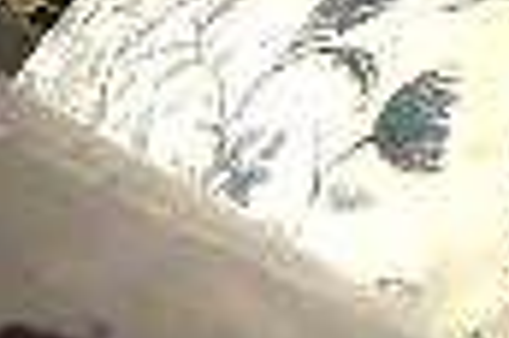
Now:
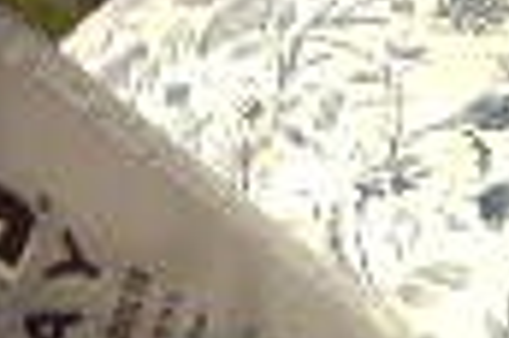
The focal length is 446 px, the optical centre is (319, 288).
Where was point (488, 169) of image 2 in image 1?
[374, 79]
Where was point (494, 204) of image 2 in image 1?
[404, 129]
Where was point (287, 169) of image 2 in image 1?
hidden
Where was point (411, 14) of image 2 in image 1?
out of view
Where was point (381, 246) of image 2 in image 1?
hidden
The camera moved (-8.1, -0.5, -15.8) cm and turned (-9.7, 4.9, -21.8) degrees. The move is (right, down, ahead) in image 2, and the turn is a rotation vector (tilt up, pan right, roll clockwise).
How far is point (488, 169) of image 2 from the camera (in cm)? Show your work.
Same point in image 1: (374, 79)
Lens distortion: too large to triangulate
Depth ≈ 29.6 cm
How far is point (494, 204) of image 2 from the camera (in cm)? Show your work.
Same point in image 1: (404, 129)
Lens distortion: too large to triangulate
Depth ≈ 28.8 cm
